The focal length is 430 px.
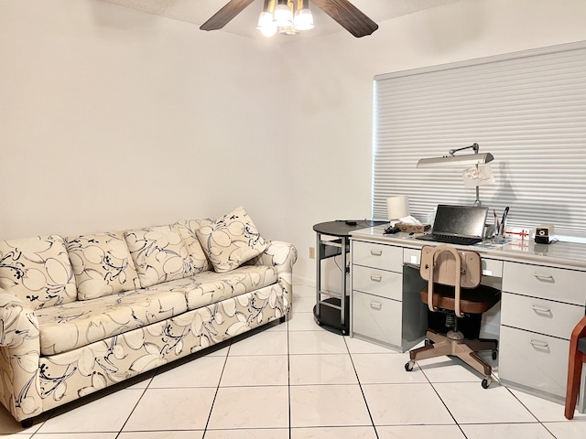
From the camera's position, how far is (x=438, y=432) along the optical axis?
6.88 feet

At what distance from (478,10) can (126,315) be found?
3084mm

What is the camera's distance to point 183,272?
128 inches

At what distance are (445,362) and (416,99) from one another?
2.00 meters

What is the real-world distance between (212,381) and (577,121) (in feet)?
9.17

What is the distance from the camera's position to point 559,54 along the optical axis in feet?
9.07

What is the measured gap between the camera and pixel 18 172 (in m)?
2.80

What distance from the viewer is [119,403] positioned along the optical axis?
2.39 m

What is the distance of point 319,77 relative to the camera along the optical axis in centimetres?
411

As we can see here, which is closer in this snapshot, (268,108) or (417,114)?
(417,114)

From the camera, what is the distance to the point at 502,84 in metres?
3.02

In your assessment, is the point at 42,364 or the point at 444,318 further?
the point at 444,318

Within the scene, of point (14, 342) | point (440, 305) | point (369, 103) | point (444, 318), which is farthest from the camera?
point (369, 103)

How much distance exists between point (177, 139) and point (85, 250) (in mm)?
1233

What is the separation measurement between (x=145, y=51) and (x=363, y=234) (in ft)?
7.22

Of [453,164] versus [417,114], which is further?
[417,114]

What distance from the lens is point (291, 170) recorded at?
14.6 ft

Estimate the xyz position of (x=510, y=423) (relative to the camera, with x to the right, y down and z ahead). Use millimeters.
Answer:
(1085, 1021, 2158)

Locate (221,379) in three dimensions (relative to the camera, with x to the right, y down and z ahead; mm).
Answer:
(-438, 974, 2639)

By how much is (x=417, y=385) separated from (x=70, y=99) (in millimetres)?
2943

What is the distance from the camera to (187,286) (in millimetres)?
2941

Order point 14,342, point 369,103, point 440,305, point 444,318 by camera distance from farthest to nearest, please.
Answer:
point 369,103 → point 444,318 → point 440,305 → point 14,342

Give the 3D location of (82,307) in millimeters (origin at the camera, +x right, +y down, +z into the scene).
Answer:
(-1259, 529, 2592)
